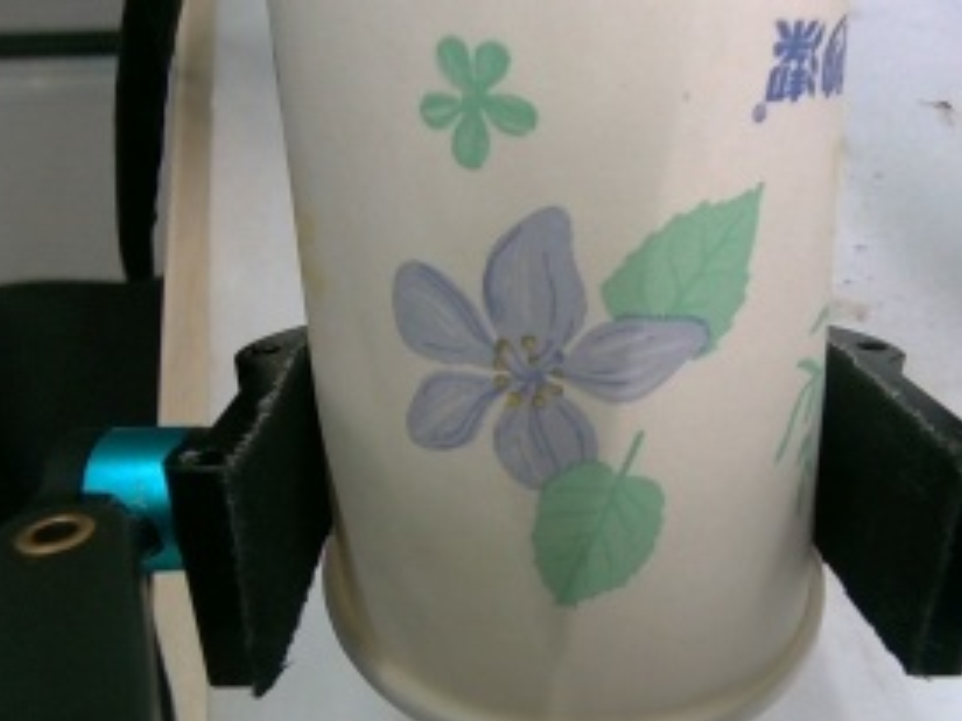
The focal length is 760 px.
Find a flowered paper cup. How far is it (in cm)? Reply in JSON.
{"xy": [564, 159], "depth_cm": 6.7}
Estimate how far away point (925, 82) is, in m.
0.282
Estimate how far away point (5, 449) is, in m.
0.301
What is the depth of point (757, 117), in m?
0.069
